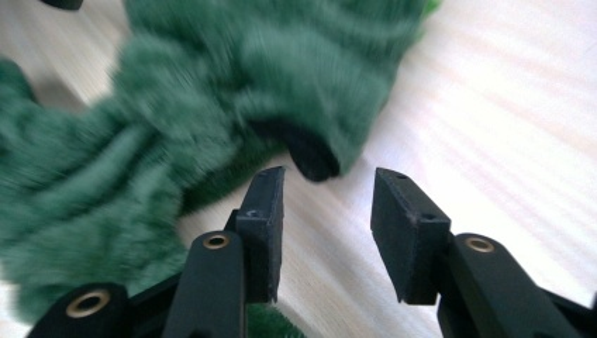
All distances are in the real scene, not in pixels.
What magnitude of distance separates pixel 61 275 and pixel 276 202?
0.299 feet

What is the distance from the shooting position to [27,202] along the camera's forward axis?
135 millimetres

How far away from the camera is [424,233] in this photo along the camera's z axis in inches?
2.75

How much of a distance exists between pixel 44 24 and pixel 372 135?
0.799ft

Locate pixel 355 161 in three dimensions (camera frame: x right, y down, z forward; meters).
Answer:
(0.029, -0.004, 0.152)

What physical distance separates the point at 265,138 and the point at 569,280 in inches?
5.76

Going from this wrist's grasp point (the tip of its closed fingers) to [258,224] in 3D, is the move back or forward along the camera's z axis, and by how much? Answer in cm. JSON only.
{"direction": "back", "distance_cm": 4.1}

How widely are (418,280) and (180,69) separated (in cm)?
12.7

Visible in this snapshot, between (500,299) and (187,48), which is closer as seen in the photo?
(500,299)

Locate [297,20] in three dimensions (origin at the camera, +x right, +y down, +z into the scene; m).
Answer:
(0.000, -0.070, 0.144)

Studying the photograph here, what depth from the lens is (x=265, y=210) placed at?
0.244 ft

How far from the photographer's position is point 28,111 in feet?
0.468

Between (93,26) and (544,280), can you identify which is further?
(93,26)

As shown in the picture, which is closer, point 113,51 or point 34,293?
point 34,293

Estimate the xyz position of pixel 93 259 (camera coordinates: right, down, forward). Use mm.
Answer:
(-78, 35, 116)

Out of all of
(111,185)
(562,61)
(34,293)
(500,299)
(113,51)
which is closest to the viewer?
(500,299)

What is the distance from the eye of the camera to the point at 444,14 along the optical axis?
19.7cm

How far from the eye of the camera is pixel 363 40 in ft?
0.487

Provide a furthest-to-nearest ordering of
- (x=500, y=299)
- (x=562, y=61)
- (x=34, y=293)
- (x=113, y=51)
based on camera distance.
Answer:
(x=113, y=51), (x=562, y=61), (x=34, y=293), (x=500, y=299)

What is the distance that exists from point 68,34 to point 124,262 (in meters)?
0.184

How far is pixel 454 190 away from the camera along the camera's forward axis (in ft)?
0.488

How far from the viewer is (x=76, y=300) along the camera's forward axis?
5.6 centimetres

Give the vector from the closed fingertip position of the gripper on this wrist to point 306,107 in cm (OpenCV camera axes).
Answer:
(-0.5, -3.3, 2.2)

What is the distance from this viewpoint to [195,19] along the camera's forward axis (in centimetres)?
13.6

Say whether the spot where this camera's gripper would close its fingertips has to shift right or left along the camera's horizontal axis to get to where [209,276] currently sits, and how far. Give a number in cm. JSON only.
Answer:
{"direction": "left", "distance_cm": 2.6}

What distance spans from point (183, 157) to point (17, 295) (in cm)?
7.6

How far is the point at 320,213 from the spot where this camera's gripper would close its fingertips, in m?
0.039
